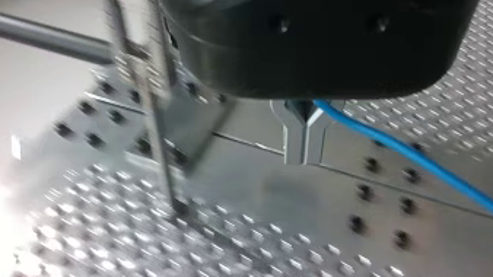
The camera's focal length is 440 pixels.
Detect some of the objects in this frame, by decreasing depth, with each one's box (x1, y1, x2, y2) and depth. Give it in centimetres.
- black bolt: [108, 109, 124, 124], 37.5 cm
- black bolt: [54, 122, 73, 137], 36.0 cm
- black bolt: [86, 133, 102, 147], 35.3 cm
- black bolt: [365, 157, 379, 172], 34.4 cm
- black bolt: [137, 137, 152, 156], 34.3 cm
- black bolt: [171, 147, 188, 166], 33.9 cm
- black bolt: [404, 169, 420, 184], 33.7 cm
- black bolt: [357, 184, 373, 201], 32.2 cm
- black bolt: [400, 197, 417, 214], 31.8 cm
- black bolt: [349, 216, 366, 235], 30.1 cm
- black bolt: [394, 230, 410, 249], 29.5 cm

